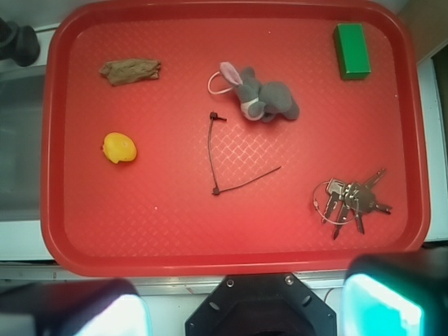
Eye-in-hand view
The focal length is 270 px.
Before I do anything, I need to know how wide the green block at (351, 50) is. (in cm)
3.5 centimeters.
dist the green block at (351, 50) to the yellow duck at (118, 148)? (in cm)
27.7 centimeters.
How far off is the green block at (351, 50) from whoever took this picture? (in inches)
11.7 inches.
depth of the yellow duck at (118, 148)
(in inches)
10.7 inches.
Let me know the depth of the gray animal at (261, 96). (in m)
0.259 meters.
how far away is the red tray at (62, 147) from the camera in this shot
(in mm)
283 millimeters.
